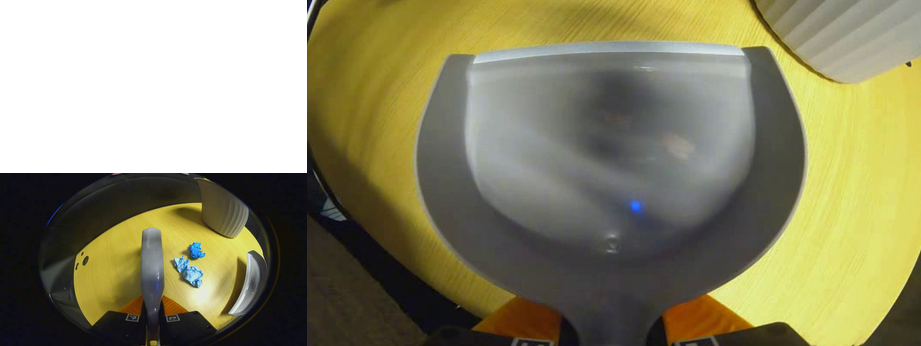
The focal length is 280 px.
Question: Measure how much further back the spot at (814, 226) is relative to the grey dustpan located at (609, 178). Give it in millimeters. Just the number.
Answer: 32

Question: Measure how much further back the spot at (721, 30) is relative to the spot at (508, 334). Give it in millimeters. Just the number.
Answer: 131

Question: Measure how much further back the spot at (553, 16) is relative to the spot at (510, 312). Give it in millimeters. Just the number.
Answer: 109

